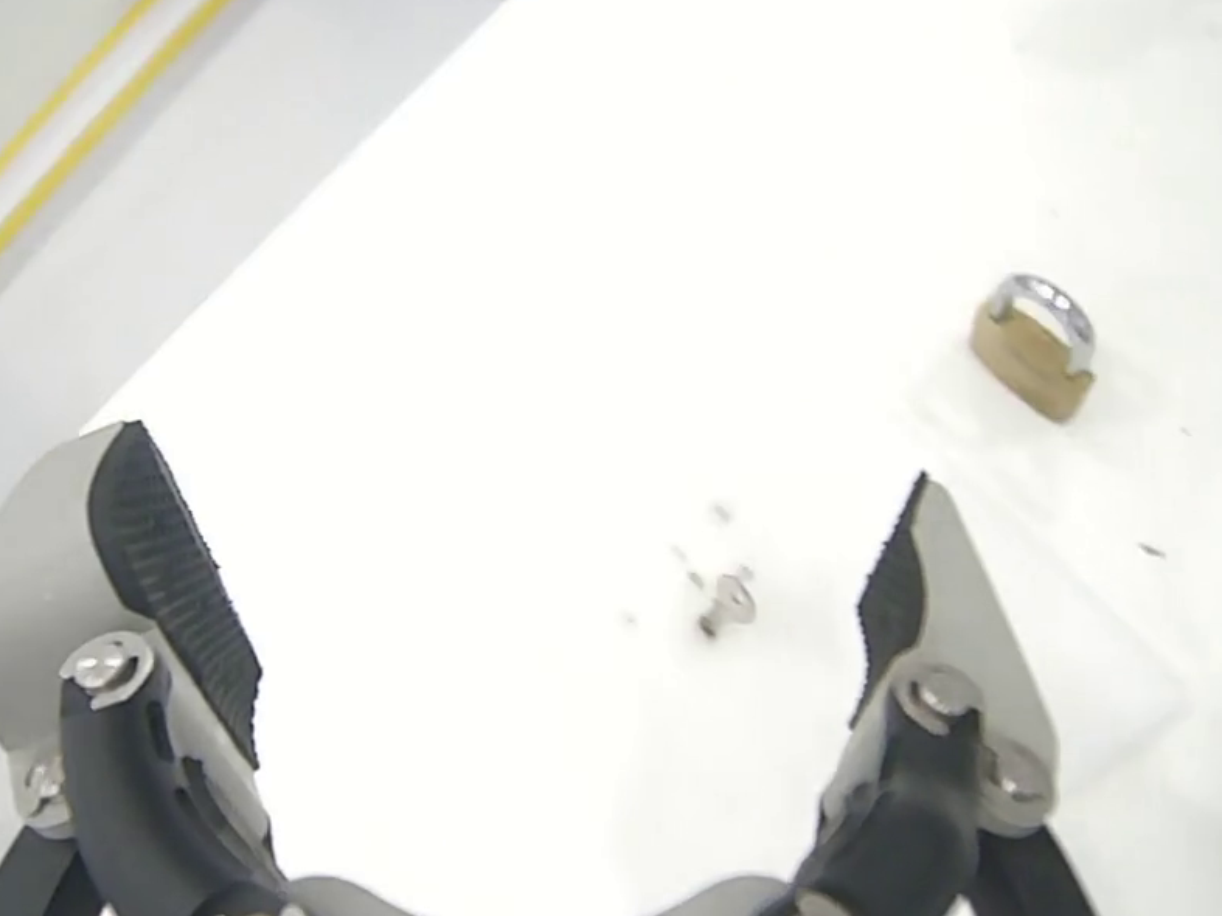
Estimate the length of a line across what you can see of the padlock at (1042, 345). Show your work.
Physical span ~ 4.4 cm
Opposite edges: (986, 298), (1090, 385)
Span in pixels = sqrt((1090 - 986)**2 + (385 - 298)**2) = 136 px
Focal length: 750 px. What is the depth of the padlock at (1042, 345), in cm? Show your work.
Depth = focal length * physical span / span in pixels = 750 * 4.4 / 136 = 24.3 cm
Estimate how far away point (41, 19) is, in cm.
168.3
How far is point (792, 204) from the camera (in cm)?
33.8
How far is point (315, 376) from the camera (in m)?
0.420
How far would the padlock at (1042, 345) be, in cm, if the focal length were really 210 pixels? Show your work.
Depth = focal length * physical span / span in pixels = 210 * 4.4 / 136 = 6.8 cm
